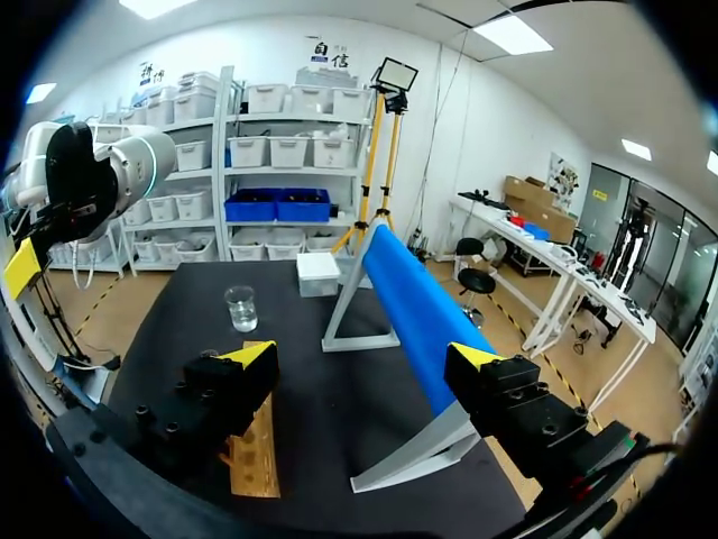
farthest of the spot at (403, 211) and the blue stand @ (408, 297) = the spot at (403, 211)
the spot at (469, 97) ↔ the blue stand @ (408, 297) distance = 3.01 m
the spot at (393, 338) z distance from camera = 0.48 m
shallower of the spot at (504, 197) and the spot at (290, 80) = the spot at (290, 80)
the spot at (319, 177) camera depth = 2.22 m
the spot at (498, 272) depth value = 2.65 m
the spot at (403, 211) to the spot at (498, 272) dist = 1.44 m
